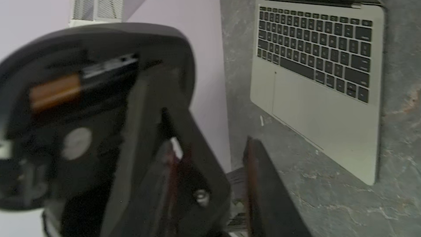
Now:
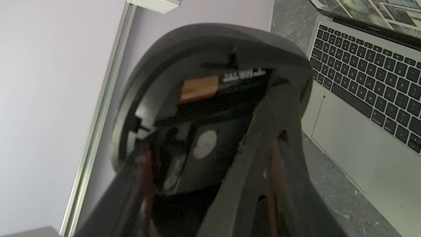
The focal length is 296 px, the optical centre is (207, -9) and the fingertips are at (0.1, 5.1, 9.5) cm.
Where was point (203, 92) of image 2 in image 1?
[63, 94]
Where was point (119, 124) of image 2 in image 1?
out of view
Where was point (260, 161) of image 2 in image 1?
[148, 145]
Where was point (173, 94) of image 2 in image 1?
[20, 104]
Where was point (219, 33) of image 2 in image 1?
[68, 33]
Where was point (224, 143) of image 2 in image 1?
[105, 137]
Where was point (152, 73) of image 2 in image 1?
out of view
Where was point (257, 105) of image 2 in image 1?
[129, 91]
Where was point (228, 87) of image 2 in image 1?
[97, 82]
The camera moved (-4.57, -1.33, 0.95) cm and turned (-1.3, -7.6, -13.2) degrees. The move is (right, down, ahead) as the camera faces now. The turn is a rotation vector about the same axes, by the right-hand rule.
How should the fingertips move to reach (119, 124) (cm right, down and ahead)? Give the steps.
Same point in image 1: out of view, so can't triangulate
Depth by eye ≈ 9.1 cm
Right of the camera ≈ -2.7 cm
Down from the camera ≈ 3.9 cm
Offset = (right, down, depth) - fingertips = (-2.7, 3.9, 9.1) - (0.1, 5.1, 9.5) = (-2.8, -1.2, -0.4) cm
Would the fingertips close on that exact spot? maybe
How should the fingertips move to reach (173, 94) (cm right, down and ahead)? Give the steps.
Same point in image 1: (20, 104)
Lens distortion: small
Without the rotation = (20, 104) rotated by (1.3, 7.6, 13.2) degrees = (54, 51)
Shift in x = 54 - 173 = -119 px
Pixels from centre = 54 - 207 = -153 px
Depth = (focal length * move right - pixels from centre * move ahead) / shift = (296 * (-4.57) - (-153) * 0.95) / (-119) = (-1352.72 - (-145.35)) / (-119) = -1207.37 / (-119) = 10.1 cm
Right of the camera ≈ -1.2 cm
Down from the camera ≈ 3.3 cm
Offset = (right, down, depth) - fingertips = (-1.2, 3.3, 10.1) - (0.1, 5.1, 9.5) = (-1.3, -1.8, 0.6) cm
Would the fingertips close on that exact spot? maybe
